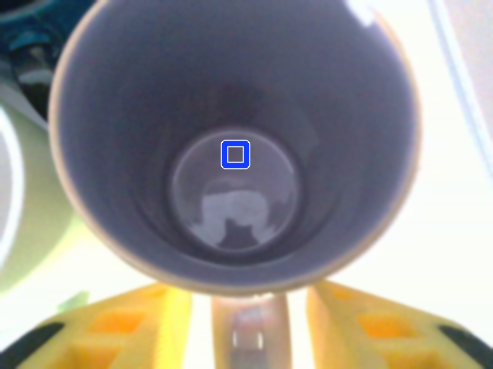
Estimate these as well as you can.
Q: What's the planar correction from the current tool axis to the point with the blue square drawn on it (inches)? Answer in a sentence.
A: Aligning the claw with the point with the blue square drawn on it in the end effector's frame takes 0.3 in left and 0.8 in up.
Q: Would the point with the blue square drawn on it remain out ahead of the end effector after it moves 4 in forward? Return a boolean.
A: False
